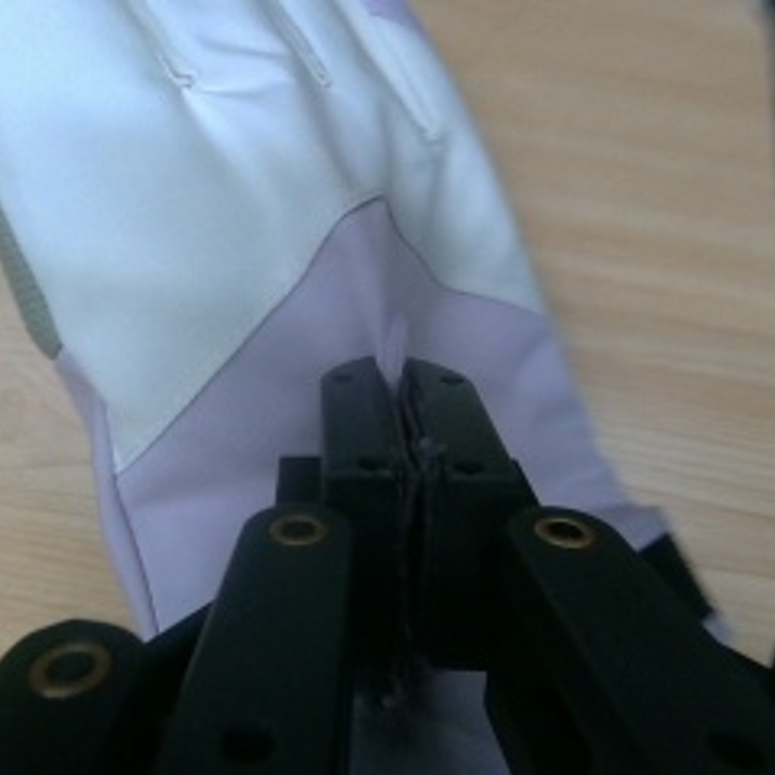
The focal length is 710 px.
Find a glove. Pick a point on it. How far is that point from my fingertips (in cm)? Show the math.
Where the fingertips would meet: at (375, 442), depth ~ 11.2 cm
Glove: at (228, 166), depth ~ 15.4 cm
Ahead = object depth - fingertip depth = 15.4 - 11.2 = 4.2 cm
Right of the fingertips ~ -2.9 cm
Down from the fingertips ~ -5.7 cm
Straight-line distance = sqrt(ahead**2 + right**2 + down**2) = sqrt(4.2**2 + (-2.9)**2 + (-5.7)**2) = 7.7 cm
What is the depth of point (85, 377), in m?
0.149
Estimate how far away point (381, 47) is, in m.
0.183
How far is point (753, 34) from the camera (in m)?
0.219
